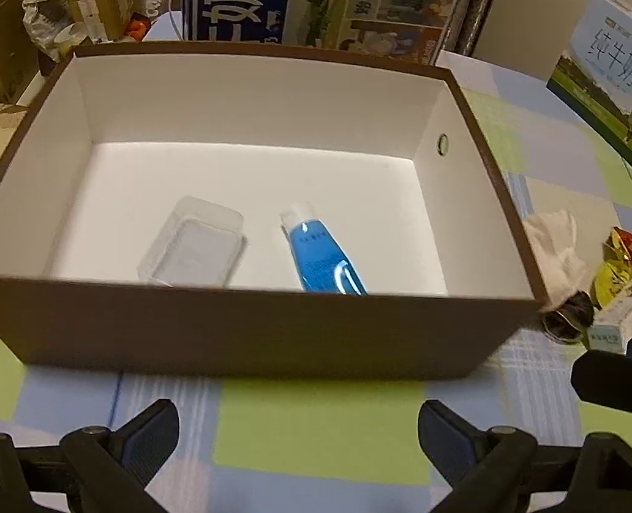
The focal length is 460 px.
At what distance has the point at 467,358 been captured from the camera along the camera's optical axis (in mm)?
293

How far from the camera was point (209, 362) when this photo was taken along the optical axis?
0.28m

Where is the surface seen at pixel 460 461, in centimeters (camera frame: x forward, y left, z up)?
(10.7, -3.8, -5.3)

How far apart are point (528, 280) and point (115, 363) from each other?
0.27 meters

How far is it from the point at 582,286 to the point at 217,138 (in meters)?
0.40

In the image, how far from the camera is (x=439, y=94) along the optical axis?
0.40 metres

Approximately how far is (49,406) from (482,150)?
1.198 ft

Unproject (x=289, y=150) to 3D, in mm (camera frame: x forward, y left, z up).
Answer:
(447, 26, 106)

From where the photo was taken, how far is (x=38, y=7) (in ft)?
2.63

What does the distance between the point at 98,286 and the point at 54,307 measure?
39mm

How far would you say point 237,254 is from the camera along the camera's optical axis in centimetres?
36.4

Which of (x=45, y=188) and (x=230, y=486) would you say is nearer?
(x=230, y=486)

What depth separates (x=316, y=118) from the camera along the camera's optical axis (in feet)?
1.38

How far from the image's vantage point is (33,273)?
298mm

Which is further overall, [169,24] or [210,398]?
[169,24]

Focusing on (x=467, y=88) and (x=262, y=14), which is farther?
(x=467, y=88)

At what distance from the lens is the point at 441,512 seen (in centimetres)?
6.3
